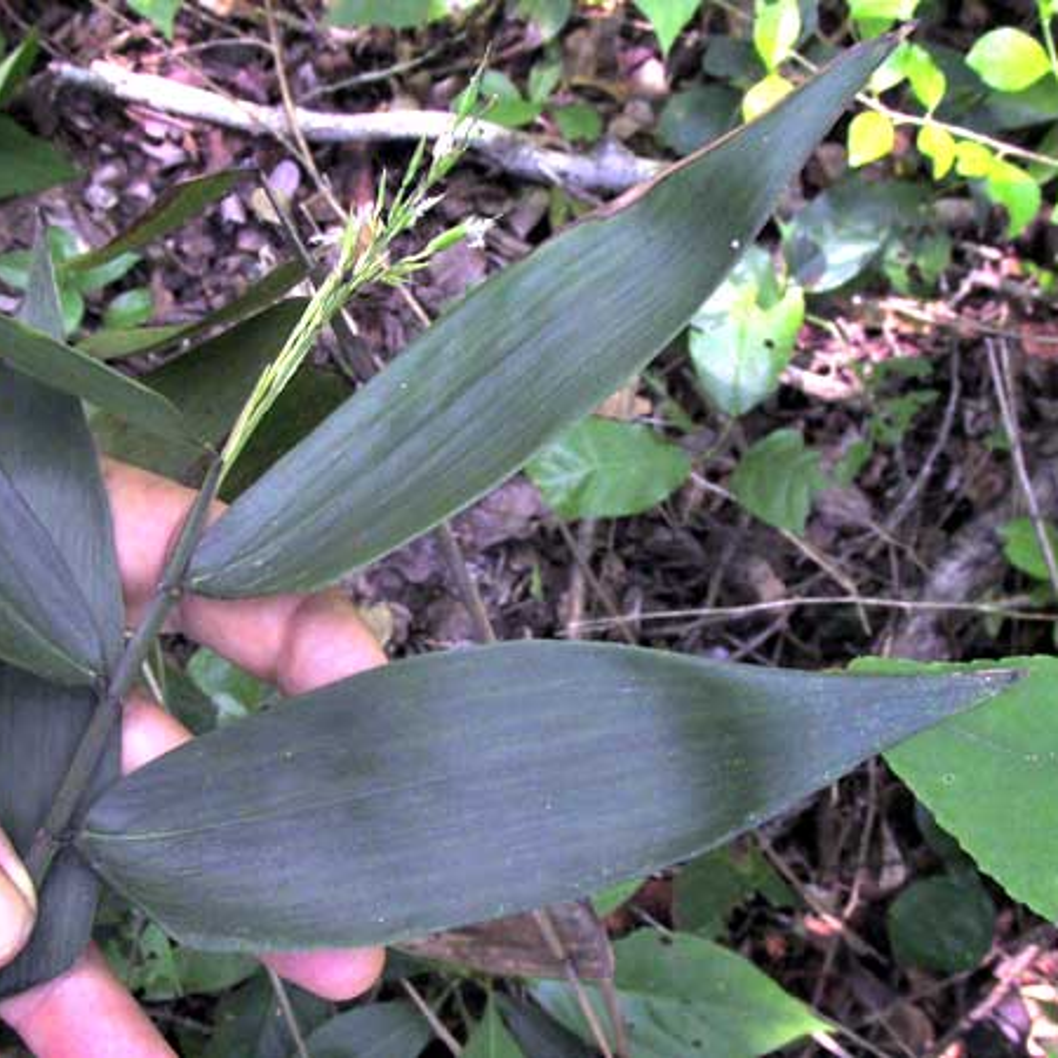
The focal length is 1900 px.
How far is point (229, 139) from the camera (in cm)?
53.8
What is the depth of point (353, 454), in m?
0.297
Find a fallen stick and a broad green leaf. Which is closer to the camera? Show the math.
Fallen stick: pixel (370, 128), depth ≈ 52.5 cm
Broad green leaf: pixel (478, 784), depth ≈ 28.3 cm
Compare the depths: 28.3 < 52.5
Closer: broad green leaf
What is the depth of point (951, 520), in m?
0.519
